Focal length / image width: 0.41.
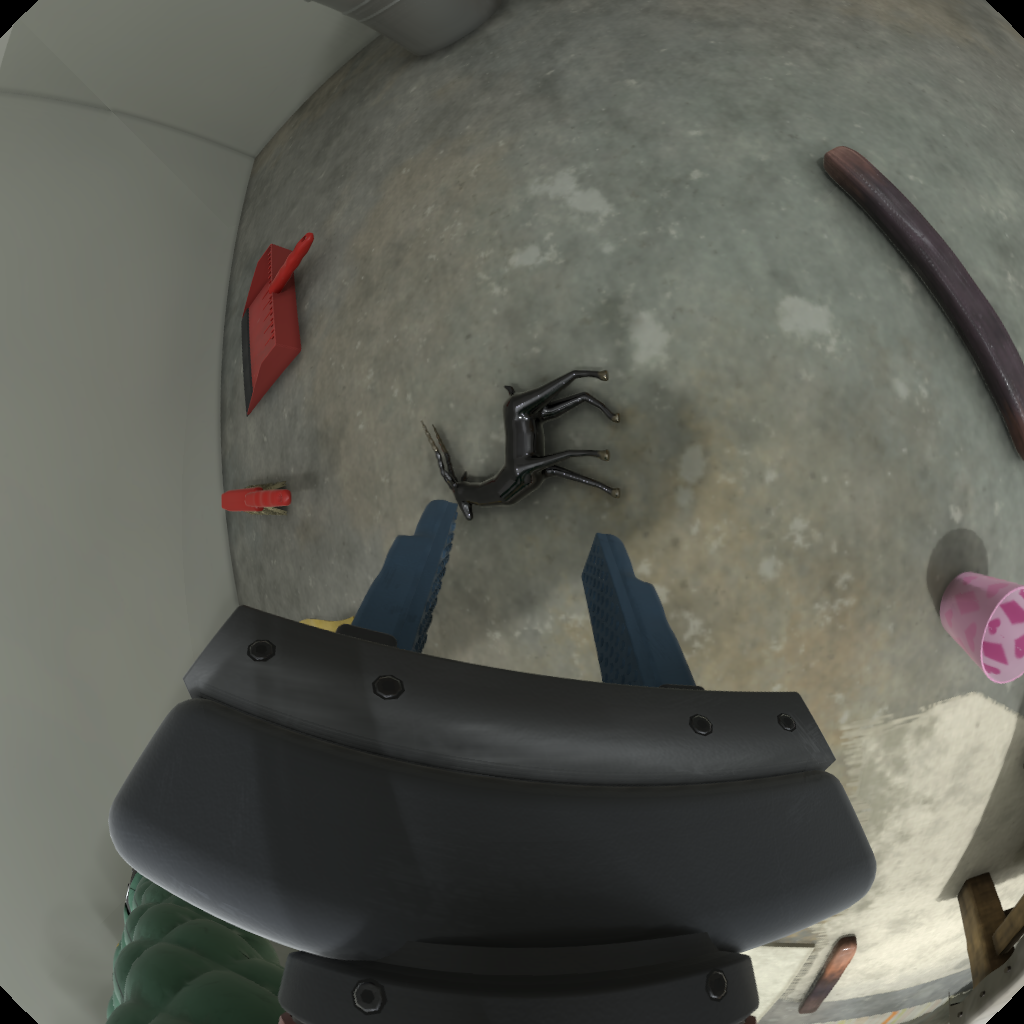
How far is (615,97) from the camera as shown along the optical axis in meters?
0.289

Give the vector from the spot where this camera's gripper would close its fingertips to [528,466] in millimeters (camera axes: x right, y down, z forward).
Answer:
(9, -47, 179)

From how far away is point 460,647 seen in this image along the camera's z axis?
42.3cm

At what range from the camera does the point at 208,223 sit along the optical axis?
0.695 m

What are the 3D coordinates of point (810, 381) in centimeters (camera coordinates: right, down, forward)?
(22.1, -9.6, 24.6)

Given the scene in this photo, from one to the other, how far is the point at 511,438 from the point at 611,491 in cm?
9.1

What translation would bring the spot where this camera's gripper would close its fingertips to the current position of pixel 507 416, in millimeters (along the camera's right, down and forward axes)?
(-7, -89, 188)

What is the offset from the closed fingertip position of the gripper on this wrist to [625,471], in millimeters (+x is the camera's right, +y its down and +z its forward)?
(87, -43, 175)

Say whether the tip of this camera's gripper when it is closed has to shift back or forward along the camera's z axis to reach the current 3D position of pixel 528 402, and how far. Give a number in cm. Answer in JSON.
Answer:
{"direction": "forward", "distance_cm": 17.4}

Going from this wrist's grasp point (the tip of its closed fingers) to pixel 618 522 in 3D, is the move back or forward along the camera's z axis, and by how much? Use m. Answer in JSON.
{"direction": "forward", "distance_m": 0.180}

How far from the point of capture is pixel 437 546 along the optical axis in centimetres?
11.8

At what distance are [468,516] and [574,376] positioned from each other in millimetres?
157

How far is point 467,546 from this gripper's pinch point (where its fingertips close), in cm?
26.4

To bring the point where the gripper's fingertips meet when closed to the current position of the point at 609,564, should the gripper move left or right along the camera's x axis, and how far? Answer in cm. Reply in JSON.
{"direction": "right", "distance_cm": 2.7}

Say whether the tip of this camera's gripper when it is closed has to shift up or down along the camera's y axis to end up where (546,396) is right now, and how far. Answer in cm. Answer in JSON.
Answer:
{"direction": "up", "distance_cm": 10.1}

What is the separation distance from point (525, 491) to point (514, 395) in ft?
0.262

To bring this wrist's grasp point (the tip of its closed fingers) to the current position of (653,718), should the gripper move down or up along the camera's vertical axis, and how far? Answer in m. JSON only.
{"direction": "down", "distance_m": 0.022}

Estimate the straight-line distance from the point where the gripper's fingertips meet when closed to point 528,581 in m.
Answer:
0.232

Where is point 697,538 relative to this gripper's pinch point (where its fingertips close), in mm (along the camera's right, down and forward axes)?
(138, 10, 148)

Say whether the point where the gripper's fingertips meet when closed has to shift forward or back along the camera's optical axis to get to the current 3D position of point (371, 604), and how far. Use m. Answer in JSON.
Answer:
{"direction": "back", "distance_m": 0.064}
